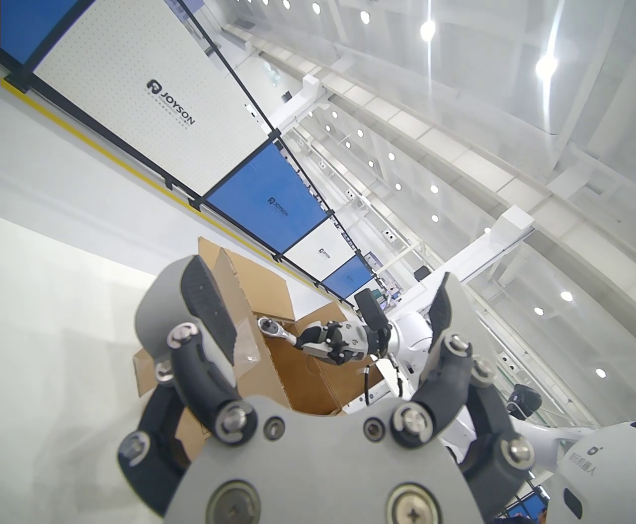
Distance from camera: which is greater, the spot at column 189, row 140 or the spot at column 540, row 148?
The spot at column 540, row 148.

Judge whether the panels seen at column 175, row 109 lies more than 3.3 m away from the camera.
No.

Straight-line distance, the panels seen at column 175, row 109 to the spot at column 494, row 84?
5.15 m.

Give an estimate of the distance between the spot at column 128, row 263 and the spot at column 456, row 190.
6.27 m.

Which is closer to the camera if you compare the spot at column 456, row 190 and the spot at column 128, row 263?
The spot at column 128, row 263.

